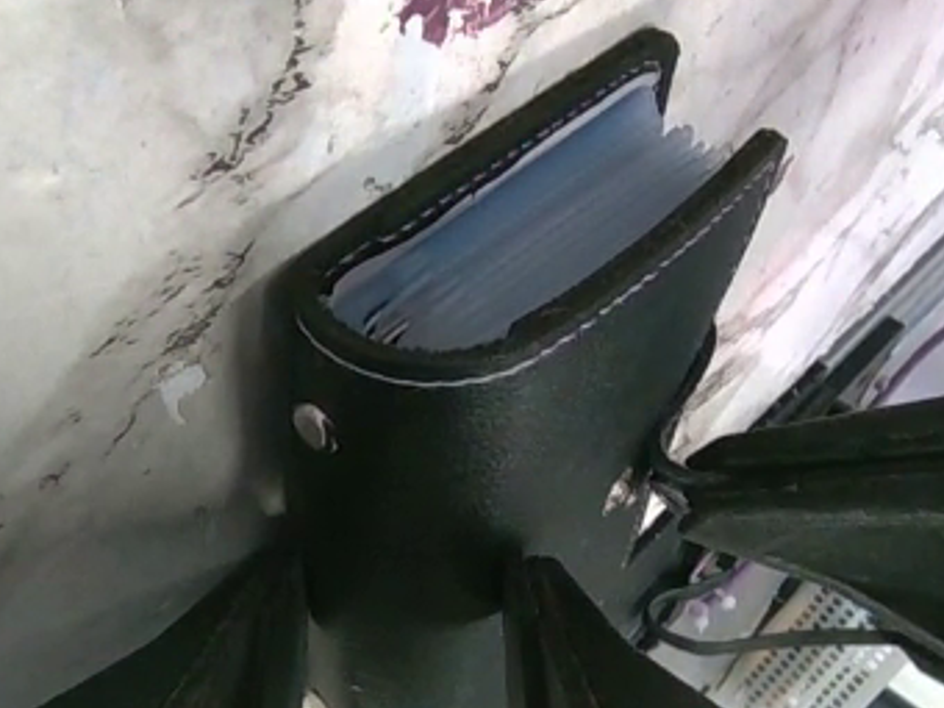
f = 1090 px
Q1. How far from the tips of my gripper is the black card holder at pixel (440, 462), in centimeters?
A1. 3.3 cm.

